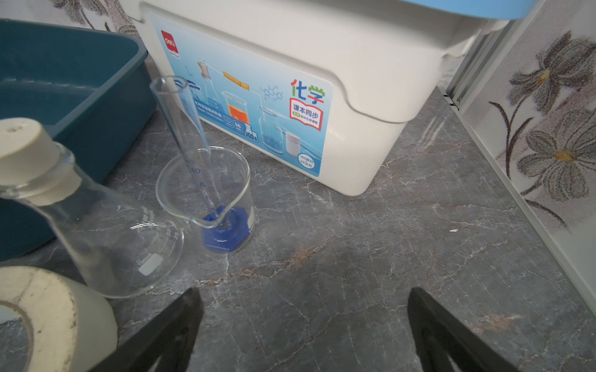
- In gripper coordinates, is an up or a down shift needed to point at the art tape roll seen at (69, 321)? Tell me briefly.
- Move the gripper down.
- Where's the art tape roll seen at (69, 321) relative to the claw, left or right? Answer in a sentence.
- Measured against the claw, the art tape roll seen at (69, 321) lies left.
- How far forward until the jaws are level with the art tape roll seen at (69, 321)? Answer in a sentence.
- Along where the gripper points, the separation between its tips and the art tape roll seen at (69, 321) is 0.5 inches.
